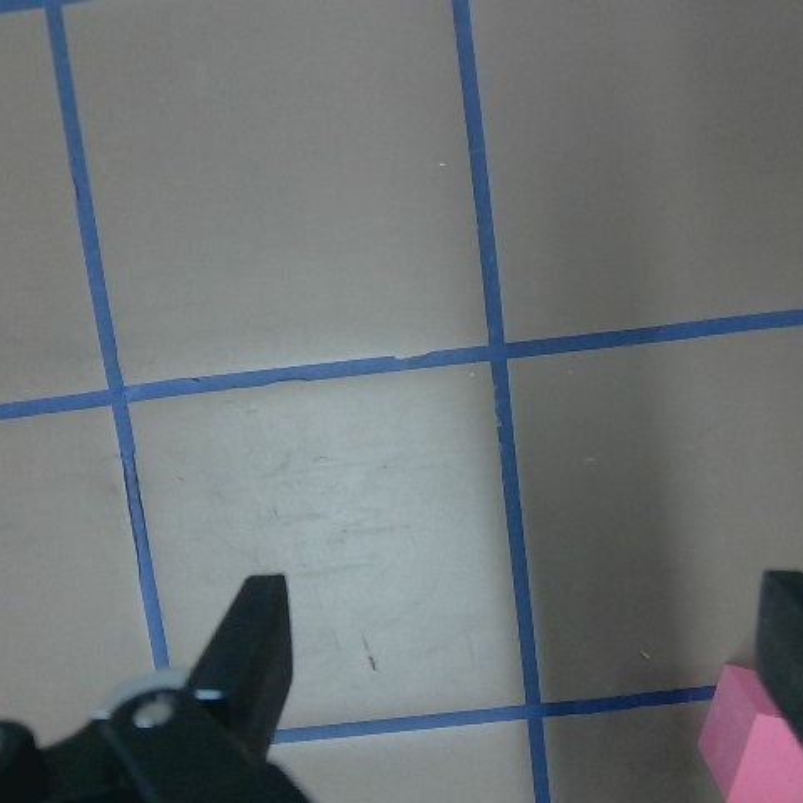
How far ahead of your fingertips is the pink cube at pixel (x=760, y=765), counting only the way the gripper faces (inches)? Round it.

10 inches

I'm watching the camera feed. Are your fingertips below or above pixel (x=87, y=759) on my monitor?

above

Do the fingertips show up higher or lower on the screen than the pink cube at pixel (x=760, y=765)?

higher

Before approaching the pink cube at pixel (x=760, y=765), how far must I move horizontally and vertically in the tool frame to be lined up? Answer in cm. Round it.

right by 15 centimeters and down by 22 centimeters

